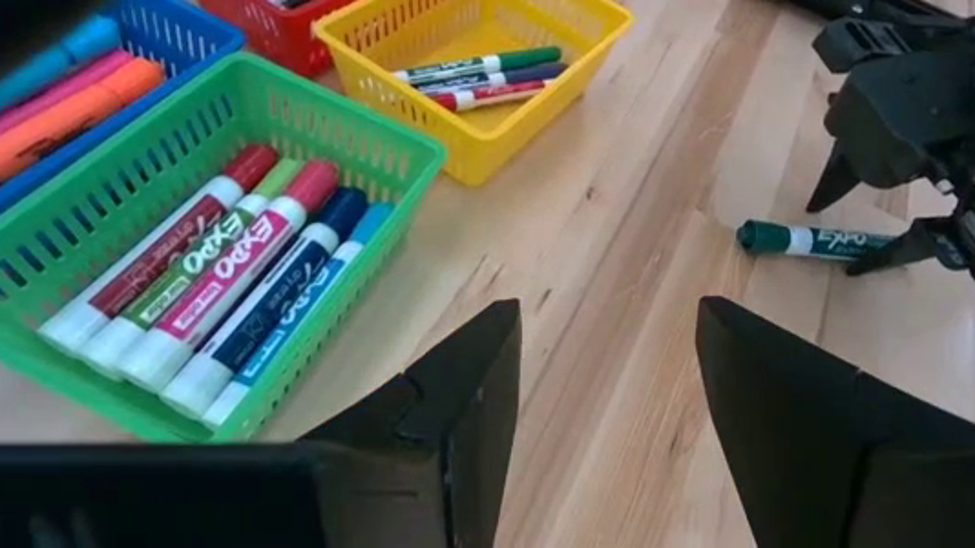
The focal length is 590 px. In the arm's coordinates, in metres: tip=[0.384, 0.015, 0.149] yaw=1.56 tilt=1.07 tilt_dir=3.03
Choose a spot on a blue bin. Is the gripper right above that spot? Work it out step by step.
Blue bin: pixel (174, 33)
Spot straight below the gripper: (512, 537)
Gap right in the image ≈ -0.186 m
Gap up in the image ≈ 0.201 m
Image right, in the arm's axes = (cos(yaw), sin(yaw)) = (cos(1.56), sin(1.56)) = (0.011, 1.000)
Image up, in the arm's axes = (-sin(yaw), cos(yaw)) = (-1.000, 0.011)
Move = gap right × image right + gap up × image up = -0.186 × (0.011, 1.000) + 0.201 × (-1.000, 0.011) = (-0.203, -0.184) m
Goal = tip + move = (0.384, 0.015) + (-0.203, -0.184) = (0.181, -0.169) m
Distance to move = √((-0.203)² + (-0.184)²) = 0.274 m
Lined up (within 0.02 m)? 0.274 ≥ 0.02, so no
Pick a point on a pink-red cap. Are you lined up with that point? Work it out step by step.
Pink-red cap: pixel (311, 189)
Spot straight below the gripper: (512, 537)
Gap right in the image ≈ -0.106 m
Gap up in the image ≈ 0.135 m
Image right, in the arm's axes = (cos(yaw), sin(yaw)) = (cos(1.56), sin(1.56)) = (0.011, 1.000)
Image up, in the arm's axes = (-sin(yaw), cos(yaw)) = (-1.000, 0.011)
Move = gap right × image right + gap up × image up = -0.106 × (0.011, 1.000) + 0.135 × (-1.000, 0.011) = (-0.136, -0.105) m
Goal = tip + move = (0.384, 0.015) + (-0.136, -0.105) = (0.248, -0.090) m
Distance to move = √((-0.136)² + (-0.105)²) = 0.172 m
Lined up (within 0.02 m)? 0.172 ≥ 0.02, so no
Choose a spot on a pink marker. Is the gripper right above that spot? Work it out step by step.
Pink marker: pixel (157, 357)
Spot straight below the gripper: (512, 537)
Gap right in the image ≈ -0.139 m
Gap up in the image ≈ 0.048 m
Image right, in the arm's axes = (cos(yaw), sin(yaw)) = (cos(1.56), sin(1.56)) = (0.011, 1.000)
Image up, in the arm's axes = (-sin(yaw), cos(yaw)) = (-1.000, 0.011)
Move = gap right × image right + gap up × image up = -0.139 × (0.011, 1.000) + 0.048 × (-1.000, 0.011) = (-0.050, -0.138) m
Goal = tip + move = (0.384, 0.015) + (-0.050, -0.138) = (0.334, -0.123) m
Distance to move = √((-0.050)² + (-0.138)²) = 0.147 m
Lined up (within 0.02 m)? 0.147 ≥ 0.02, so no
